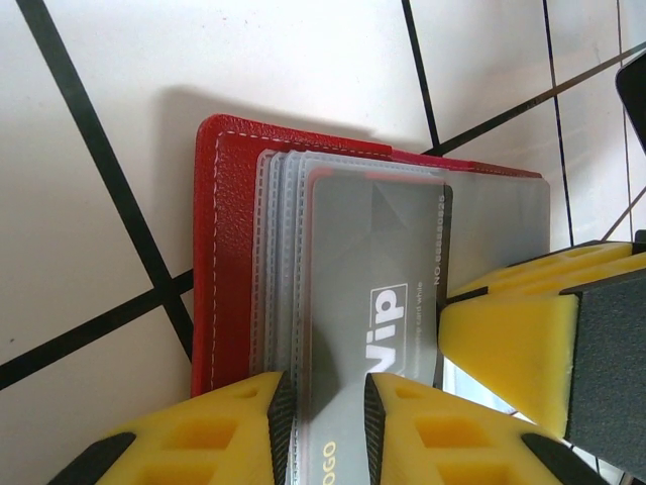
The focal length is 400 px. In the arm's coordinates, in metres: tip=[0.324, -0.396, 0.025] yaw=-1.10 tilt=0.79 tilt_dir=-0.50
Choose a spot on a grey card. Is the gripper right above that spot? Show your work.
Grey card: pixel (373, 273)
Where the gripper would land: (320, 387)
Gap right in the image ≈ 0.015 m
Gap up in the image ≈ 0.026 m
Image right, in the arm's axes = (cos(yaw), sin(yaw)) = (cos(-1.10), sin(-1.10)) = (0.454, -0.891)
Image up, in the arm's axes = (-sin(yaw), cos(yaw)) = (0.891, 0.454)
Move = gap right * image right + gap up * image up = 0.015 * (0.454, -0.891) + 0.026 * (0.891, 0.454) = (0.030, -0.002) m
New position = tip + move = (0.324, -0.396) + (0.030, -0.002) = (0.354, -0.398) m
Distance to move = sqrt(0.030^2 + (-0.002)^2) = 0.030 m
Lined up (within 0.02 m)? 0.030 >= 0.02, so no
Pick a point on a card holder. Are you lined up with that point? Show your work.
Card holder: pixel (230, 202)
Where the gripper would land: (320, 387)
Gap right in the image ≈ -0.023 m
Gap up in the image ≈ 0.043 m
Image right, in the arm's axes = (cos(yaw), sin(yaw)) = (cos(-1.10), sin(-1.10)) = (0.454, -0.891)
Image up, in the arm's axes = (-sin(yaw), cos(yaw)) = (0.891, 0.454)
Move = gap right * image right + gap up * image up = -0.023 * (0.454, -0.891) + 0.043 * (0.891, 0.454) = (0.028, 0.040) m
New position = tip + move = (0.324, -0.396) + (0.028, 0.040) = (0.352, -0.356) m
Distance to move = sqrt(0.028^2 + 0.040^2) = 0.049 m
Lined up (within 0.02 m)? 0.049 >= 0.02, so no
